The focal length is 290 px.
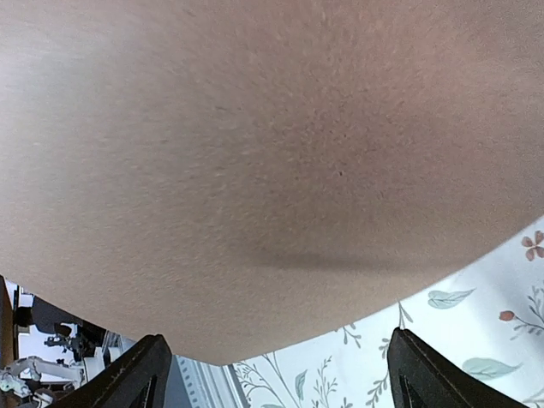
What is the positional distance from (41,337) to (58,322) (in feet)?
0.681

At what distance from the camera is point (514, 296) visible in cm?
10.2

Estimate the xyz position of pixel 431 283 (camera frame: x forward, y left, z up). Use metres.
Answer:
(0.136, -0.085, -0.042)

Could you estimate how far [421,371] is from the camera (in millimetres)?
68

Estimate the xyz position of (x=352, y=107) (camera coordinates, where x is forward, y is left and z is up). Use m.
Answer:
(0.072, -0.021, 0.025)

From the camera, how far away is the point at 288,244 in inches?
4.36

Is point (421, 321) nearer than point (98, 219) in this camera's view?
No

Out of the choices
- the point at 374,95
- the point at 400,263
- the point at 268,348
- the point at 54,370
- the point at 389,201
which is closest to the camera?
the point at 374,95

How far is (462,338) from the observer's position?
0.118m

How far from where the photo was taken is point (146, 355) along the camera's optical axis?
0.080 m

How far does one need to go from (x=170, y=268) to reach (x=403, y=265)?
10.5 centimetres

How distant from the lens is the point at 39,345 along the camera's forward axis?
1629 millimetres

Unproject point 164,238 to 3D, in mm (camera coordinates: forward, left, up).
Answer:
(107, 41, -13)

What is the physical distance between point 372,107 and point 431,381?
77 mm

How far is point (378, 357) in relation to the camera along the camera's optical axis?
0.501ft

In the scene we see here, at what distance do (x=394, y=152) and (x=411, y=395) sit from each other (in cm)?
8.0

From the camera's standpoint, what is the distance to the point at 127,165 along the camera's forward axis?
0.082m

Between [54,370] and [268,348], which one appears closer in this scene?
[268,348]

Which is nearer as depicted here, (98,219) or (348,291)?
(98,219)

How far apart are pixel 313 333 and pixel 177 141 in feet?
0.520

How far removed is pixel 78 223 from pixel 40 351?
2.611 metres

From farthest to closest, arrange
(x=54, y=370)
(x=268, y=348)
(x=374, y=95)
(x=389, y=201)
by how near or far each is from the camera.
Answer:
1. (x=54, y=370)
2. (x=268, y=348)
3. (x=389, y=201)
4. (x=374, y=95)

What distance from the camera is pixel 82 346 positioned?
1.896m
